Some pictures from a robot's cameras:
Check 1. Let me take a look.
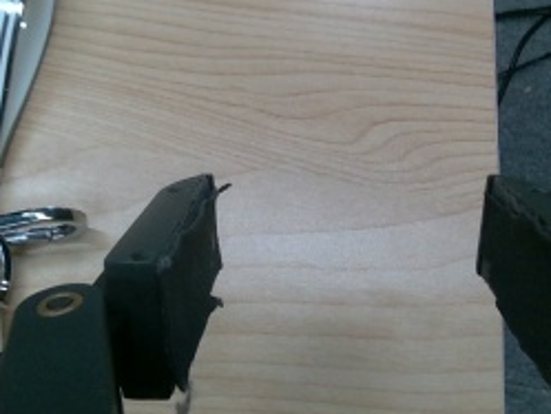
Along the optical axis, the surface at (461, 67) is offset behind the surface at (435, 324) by 2.9 cm.
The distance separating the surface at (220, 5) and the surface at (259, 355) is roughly 12.9 cm.
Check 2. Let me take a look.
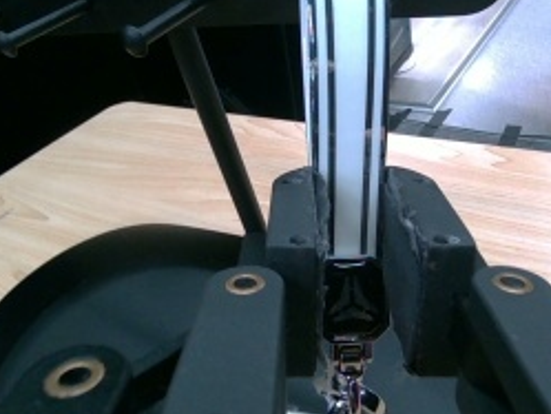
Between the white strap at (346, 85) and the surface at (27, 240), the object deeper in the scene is the surface at (27, 240).
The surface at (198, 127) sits 50.7 cm from the camera.
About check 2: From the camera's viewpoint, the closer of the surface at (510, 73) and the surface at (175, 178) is the surface at (175, 178).
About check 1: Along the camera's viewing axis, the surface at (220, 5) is 18.4 cm out.
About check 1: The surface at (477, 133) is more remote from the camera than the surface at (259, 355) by 2.6 cm.
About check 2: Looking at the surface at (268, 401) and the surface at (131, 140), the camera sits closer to the surface at (268, 401).
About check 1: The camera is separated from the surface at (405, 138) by 17.2 cm.
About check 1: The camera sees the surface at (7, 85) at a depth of 15.4 cm.
